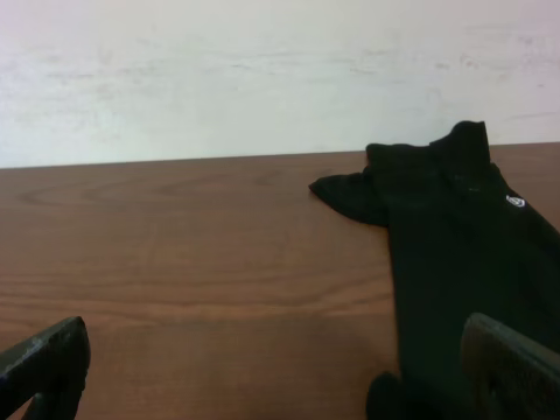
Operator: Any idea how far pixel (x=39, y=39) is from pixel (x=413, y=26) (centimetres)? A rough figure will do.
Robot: 52 centimetres
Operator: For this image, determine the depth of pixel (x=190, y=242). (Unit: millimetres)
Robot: The depth is 421 millimetres.
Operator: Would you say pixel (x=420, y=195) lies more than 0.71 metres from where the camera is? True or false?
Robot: false
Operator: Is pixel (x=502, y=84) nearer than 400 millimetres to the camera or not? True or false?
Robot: false
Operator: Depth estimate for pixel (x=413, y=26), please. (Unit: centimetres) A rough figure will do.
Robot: It's about 53 centimetres away.
